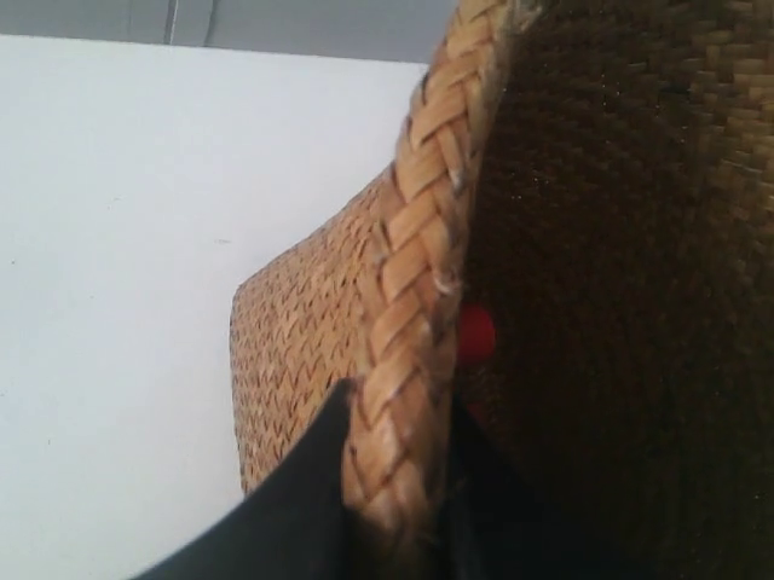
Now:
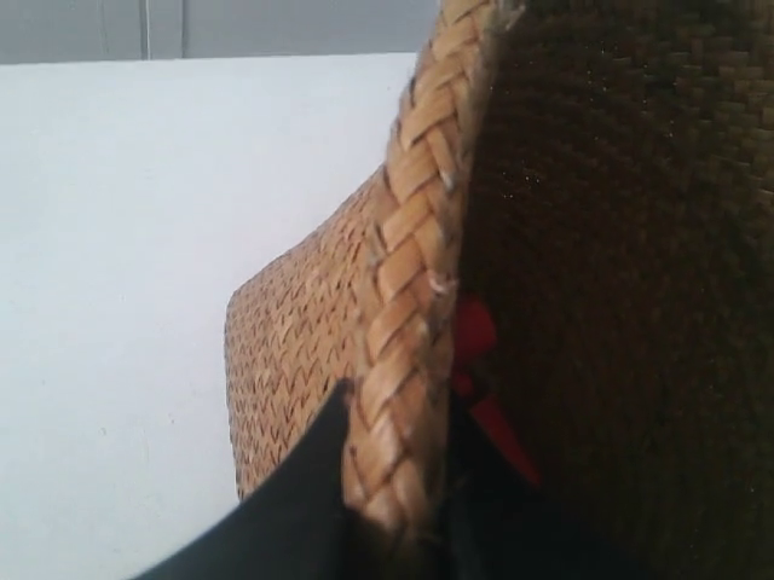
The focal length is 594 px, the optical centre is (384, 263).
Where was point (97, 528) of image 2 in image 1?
out of view
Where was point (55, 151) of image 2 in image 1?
[98, 198]
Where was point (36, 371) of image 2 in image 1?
[67, 550]
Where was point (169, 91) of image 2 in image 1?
[244, 111]
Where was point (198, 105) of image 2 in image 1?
[278, 137]
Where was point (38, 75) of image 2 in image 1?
[78, 70]
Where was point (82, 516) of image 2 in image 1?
out of view
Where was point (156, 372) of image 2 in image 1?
hidden
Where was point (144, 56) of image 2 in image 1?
[212, 45]
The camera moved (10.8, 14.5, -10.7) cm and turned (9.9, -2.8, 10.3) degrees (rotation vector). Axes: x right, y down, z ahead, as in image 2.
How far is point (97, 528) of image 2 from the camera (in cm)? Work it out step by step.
In image 1: out of view, so can't triangulate
Estimated depth: about 33.4 cm
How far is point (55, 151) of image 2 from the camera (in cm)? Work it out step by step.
In image 1: (98, 198)
Lens distortion: small
Without the rotation = (98, 198) rotated by (-9.9, 2.8, -10.3) degrees = (134, 349)
Parallax in y = 349 - 151 = 198 px
Pixels from centre = 349 - 263 = 86 px
Depth = (focal length * move down - pixels from centre * move ahead) / parallax = (594 * 14.5 - 86 * (-10.7)) / 198 = (8613 - (-920.2)) / 198 = 9533.2 / 198 = 48.1 cm
